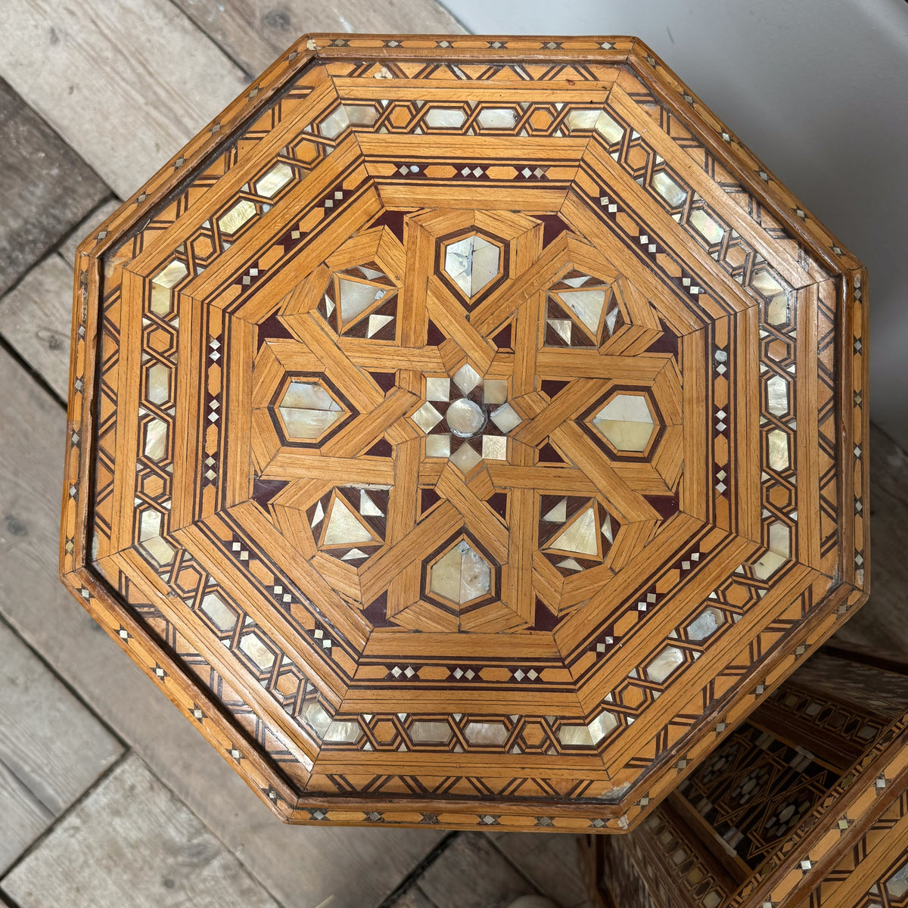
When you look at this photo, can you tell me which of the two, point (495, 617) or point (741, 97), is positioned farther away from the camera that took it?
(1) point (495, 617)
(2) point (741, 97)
2
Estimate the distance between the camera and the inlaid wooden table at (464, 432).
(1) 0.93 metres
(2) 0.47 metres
2
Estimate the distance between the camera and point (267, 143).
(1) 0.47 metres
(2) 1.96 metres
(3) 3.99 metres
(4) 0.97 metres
1
